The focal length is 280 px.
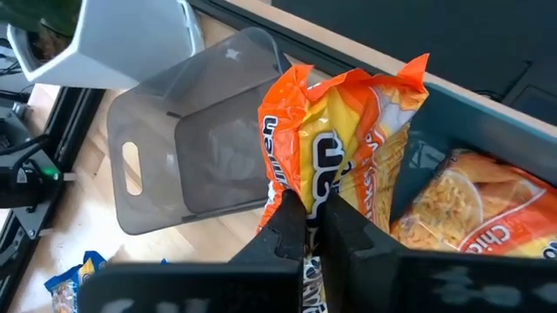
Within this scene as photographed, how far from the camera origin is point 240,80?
1.017ft

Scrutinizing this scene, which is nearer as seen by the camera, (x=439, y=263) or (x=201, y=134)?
(x=439, y=263)

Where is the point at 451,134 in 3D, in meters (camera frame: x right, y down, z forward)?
(0.127, -0.017, 0.205)

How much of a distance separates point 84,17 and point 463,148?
0.304 m

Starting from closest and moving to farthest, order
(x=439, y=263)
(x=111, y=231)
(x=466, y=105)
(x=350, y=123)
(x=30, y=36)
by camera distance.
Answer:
(x=439, y=263) < (x=350, y=123) < (x=466, y=105) < (x=30, y=36) < (x=111, y=231)

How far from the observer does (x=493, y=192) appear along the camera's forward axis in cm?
17.4

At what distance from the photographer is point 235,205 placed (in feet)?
1.013

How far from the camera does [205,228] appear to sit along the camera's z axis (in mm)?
327

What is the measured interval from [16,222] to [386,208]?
1.958ft

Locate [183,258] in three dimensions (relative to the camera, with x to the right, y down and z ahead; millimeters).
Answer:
(-113, 123, 340)

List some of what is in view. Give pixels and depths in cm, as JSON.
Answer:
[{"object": "orange noodle packet", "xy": [349, 138], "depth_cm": 9.3}]

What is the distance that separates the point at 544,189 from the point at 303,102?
0.567ft

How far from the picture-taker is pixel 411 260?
0.039 metres

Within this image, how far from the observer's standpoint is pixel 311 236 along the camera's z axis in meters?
0.088

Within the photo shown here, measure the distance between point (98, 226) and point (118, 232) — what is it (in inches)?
1.85

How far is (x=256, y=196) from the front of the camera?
0.981 feet

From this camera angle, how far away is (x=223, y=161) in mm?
321

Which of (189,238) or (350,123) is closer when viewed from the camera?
(350,123)
